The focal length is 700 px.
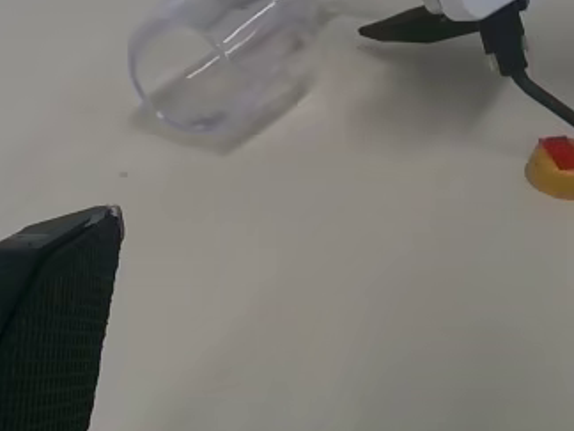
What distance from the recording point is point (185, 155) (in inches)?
13.27

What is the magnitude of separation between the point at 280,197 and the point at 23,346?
0.791 feet

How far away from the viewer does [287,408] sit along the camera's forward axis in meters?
0.224

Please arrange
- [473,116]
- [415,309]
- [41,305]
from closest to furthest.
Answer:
[41,305]
[415,309]
[473,116]

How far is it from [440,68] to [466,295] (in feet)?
0.556

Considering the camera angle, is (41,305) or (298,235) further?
(298,235)

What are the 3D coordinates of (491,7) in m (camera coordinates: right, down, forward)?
(0.081, -0.082, 0.270)

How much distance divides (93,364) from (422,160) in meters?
0.250

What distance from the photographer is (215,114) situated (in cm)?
36.2

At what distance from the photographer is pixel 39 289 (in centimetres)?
7.4

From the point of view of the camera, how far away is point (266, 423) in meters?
0.220

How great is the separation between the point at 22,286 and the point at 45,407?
0.014 m

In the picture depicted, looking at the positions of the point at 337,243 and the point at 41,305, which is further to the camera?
the point at 337,243

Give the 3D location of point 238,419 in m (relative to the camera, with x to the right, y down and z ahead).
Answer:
(-0.015, 0.063, 0.221)

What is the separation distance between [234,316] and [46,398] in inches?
7.10

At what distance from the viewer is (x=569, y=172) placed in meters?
0.292

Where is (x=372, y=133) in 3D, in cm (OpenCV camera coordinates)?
(4.2, -4.0, 34.1)

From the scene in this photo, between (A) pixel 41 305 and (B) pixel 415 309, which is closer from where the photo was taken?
(A) pixel 41 305

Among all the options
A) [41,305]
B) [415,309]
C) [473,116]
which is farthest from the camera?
[473,116]

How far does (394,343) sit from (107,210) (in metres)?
0.161

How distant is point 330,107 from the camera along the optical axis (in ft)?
1.184

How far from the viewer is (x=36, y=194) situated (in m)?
0.320

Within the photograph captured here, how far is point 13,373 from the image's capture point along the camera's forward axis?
0.068m
